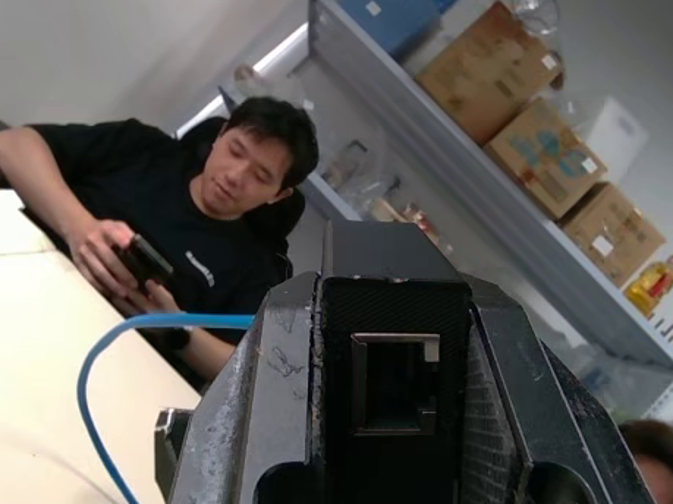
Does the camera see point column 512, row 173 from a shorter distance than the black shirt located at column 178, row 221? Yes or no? No
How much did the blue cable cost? The photo can't show what the cable cost.
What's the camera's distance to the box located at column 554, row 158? 1447 mm
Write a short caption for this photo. A quiet moment beside the storage shelves
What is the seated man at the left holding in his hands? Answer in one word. Phone
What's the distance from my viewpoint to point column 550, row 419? 64 mm
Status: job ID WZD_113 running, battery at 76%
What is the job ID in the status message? WZD_113
